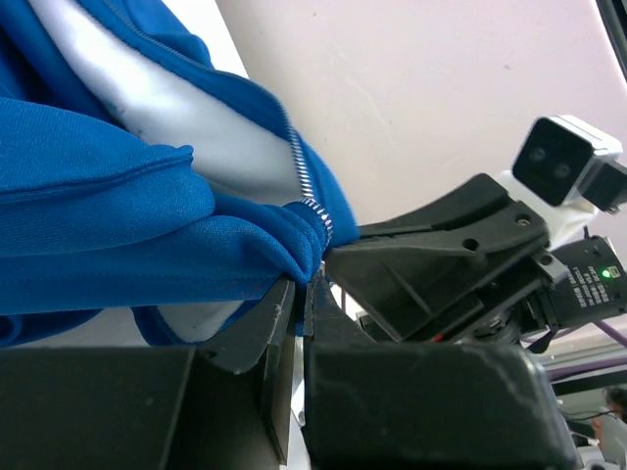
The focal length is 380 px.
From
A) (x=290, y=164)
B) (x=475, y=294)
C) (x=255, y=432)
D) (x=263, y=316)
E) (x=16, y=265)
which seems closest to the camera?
(x=255, y=432)

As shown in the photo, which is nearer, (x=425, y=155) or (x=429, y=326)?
(x=429, y=326)

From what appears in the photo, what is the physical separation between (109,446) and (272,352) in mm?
58

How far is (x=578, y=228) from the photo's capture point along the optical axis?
21.9 cm

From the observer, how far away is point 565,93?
2.048 feet

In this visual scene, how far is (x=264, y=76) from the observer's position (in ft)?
2.63

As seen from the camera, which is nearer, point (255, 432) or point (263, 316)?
point (255, 432)

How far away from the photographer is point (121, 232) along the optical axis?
4.78 inches

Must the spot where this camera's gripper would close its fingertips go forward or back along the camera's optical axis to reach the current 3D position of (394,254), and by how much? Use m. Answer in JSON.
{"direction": "forward", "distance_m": 0.035}

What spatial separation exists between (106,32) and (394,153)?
0.61m

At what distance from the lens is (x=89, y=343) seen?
26.5cm

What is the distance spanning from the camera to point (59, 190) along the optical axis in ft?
0.38

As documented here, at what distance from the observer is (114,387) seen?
0.03 meters

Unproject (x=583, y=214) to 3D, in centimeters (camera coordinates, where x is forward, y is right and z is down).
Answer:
(21.5, 15.2, -1.4)

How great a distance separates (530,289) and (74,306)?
0.21 metres

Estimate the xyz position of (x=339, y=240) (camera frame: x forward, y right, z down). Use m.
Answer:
(0.174, 0.011, 0.000)

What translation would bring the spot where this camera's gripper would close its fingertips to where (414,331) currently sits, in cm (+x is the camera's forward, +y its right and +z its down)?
(6.1, 6.0, 3.4)

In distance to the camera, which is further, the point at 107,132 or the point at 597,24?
the point at 597,24

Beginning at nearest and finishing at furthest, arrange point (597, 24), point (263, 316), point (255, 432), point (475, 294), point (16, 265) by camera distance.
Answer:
point (255, 432), point (263, 316), point (16, 265), point (475, 294), point (597, 24)

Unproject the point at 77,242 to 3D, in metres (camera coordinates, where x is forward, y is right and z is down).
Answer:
(0.120, -0.075, 0.001)

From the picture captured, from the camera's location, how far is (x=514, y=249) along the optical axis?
0.20m

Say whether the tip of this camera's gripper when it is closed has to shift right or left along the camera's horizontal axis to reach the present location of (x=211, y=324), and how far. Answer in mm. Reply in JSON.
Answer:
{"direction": "left", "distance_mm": 48}

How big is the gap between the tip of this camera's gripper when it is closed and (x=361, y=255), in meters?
0.04

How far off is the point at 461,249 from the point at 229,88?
0.14 metres

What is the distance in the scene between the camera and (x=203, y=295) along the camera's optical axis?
14.1 cm

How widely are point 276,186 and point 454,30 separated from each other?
64.8 cm

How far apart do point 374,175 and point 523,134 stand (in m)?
0.27
